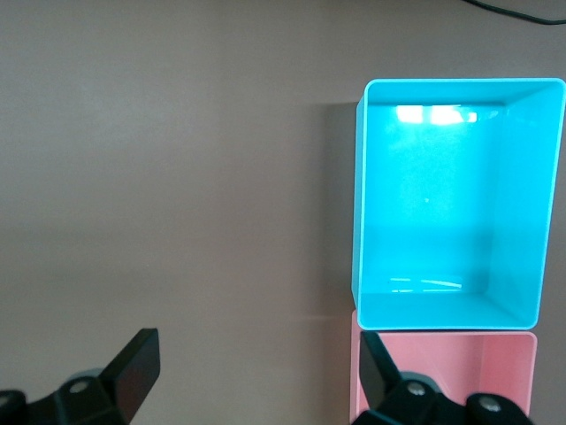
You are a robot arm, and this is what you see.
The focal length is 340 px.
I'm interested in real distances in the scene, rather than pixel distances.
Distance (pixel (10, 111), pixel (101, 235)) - 23 centimetres
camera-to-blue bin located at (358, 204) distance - 47 centimetres
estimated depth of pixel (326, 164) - 52 centimetres
